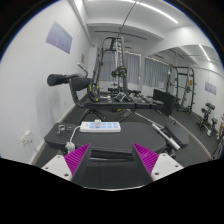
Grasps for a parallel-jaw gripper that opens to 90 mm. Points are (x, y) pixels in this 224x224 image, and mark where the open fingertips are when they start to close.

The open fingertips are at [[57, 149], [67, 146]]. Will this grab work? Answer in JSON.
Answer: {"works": false, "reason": "finger_hits_object"}

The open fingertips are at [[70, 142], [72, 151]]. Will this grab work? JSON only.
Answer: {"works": true}

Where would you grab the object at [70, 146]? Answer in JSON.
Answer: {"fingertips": [[64, 148], [76, 146]]}

